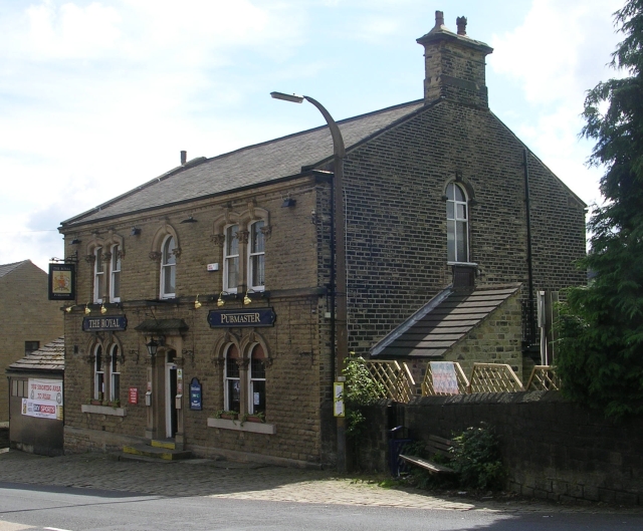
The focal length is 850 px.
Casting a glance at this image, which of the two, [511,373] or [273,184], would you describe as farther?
[273,184]

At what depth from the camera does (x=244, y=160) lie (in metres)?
26.4

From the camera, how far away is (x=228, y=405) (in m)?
21.5

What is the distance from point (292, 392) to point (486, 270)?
6301 mm

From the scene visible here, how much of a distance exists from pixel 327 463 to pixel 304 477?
0.89 m

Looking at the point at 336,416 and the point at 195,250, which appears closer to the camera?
the point at 336,416

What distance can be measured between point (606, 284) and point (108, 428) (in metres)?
17.9

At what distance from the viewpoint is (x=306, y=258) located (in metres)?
19.2

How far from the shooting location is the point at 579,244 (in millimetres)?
24234

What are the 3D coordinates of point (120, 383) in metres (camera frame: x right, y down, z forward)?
(-6.01, 3.54, 25.41)

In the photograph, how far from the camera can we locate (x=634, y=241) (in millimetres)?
12156

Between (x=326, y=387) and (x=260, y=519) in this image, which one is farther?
(x=326, y=387)

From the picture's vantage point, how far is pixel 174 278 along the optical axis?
2377 cm

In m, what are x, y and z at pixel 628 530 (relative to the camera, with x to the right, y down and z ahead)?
(3.67, 3.17, 10.16)

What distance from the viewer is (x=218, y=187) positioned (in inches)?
896

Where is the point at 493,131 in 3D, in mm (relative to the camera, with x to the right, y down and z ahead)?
(4648, -3605, 22953)

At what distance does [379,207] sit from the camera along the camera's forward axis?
20.3 metres

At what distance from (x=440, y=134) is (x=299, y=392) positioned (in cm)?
755

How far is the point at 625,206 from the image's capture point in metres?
12.7

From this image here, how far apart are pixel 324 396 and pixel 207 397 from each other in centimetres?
444

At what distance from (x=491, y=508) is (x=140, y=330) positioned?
44.7 feet

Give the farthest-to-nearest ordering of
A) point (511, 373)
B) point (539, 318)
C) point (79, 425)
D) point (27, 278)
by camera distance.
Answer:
point (27, 278) → point (79, 425) → point (539, 318) → point (511, 373)

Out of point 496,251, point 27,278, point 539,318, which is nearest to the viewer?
point 539,318
